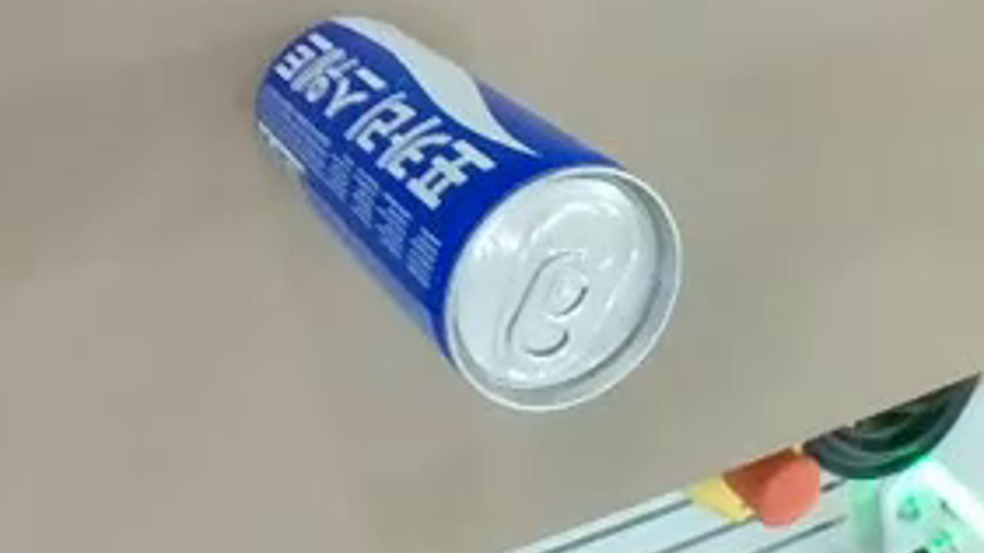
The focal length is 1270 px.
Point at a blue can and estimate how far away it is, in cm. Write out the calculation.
Pixel: (534, 257)
Edge pixels: (385, 283), (544, 124)
Span in the image = √((544 - 385)² + (283 - 124)²) = 225 px
Real span ≈ 4.5 cm
Distance from the camera = focal length × real span / span in the image = 1270 × 4.5 / 225 = 25.4 cm
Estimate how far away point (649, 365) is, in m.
0.443
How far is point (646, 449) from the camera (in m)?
0.461
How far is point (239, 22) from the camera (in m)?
0.324
